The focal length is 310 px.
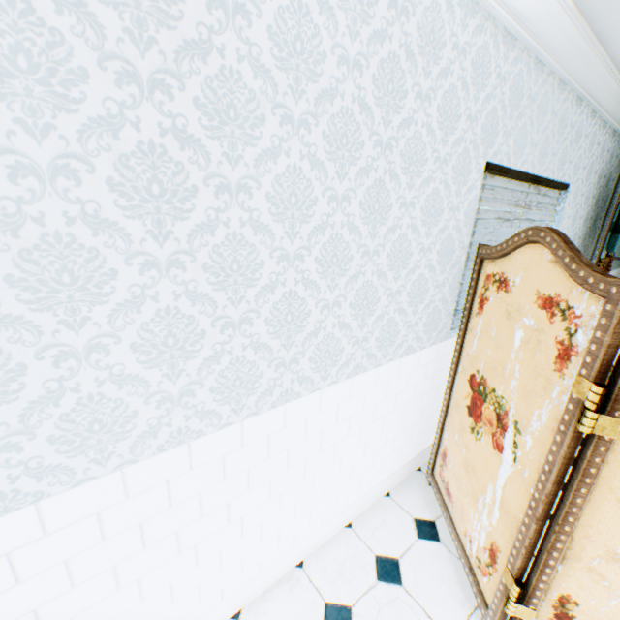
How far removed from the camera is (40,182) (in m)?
0.71

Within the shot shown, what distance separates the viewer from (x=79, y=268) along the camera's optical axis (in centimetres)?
81

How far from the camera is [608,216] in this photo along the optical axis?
3.52 metres

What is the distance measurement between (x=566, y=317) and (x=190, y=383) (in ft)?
4.82

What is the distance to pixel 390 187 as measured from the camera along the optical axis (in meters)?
1.44

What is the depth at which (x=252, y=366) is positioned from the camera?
1.24 m

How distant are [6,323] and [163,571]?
116 cm

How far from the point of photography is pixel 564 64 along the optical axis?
6.76ft

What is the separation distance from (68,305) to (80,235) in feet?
0.61

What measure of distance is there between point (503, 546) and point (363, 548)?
83 centimetres

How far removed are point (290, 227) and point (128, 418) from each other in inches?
33.5

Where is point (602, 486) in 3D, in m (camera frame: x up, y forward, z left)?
(-0.66, 1.16, -1.09)

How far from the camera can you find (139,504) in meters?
1.11

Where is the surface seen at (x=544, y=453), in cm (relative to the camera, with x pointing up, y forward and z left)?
(-60, 130, -99)

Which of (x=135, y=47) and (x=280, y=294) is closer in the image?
(x=135, y=47)

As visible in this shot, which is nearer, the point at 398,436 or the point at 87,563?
the point at 87,563

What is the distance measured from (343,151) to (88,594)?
186cm

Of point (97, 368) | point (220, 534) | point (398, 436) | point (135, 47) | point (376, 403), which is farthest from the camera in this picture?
point (398, 436)

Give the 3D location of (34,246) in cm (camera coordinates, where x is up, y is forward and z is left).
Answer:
(15, 74, 66)

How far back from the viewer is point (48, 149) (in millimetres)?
707

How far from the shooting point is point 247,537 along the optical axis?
1.53 m

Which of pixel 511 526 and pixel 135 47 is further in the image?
pixel 511 526

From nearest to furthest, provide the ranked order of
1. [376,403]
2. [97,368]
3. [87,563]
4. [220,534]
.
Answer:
1. [97,368]
2. [87,563]
3. [220,534]
4. [376,403]
